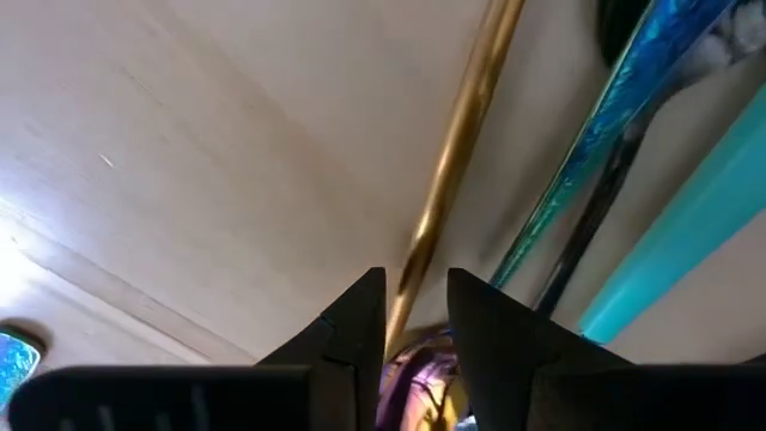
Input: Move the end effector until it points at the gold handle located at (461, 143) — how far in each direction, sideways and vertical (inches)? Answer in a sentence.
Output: In its own frame, the gripper should go toward the gold handle located at (461, 143) by 0.3 inches to the right and 1.6 inches up.
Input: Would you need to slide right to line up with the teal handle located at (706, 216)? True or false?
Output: True.
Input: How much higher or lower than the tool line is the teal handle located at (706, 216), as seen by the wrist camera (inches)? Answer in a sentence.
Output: In the gripper's frame, the teal handle located at (706, 216) sits relative to its pointing line, up or down, at 0.8 inches up.
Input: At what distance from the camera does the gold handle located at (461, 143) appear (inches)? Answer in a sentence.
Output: Looking through the camera, the gold handle located at (461, 143) is about 3.8 inches away.
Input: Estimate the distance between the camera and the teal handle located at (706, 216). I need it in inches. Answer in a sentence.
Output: Along the camera's viewing axis, the teal handle located at (706, 216) is 4.0 inches out.
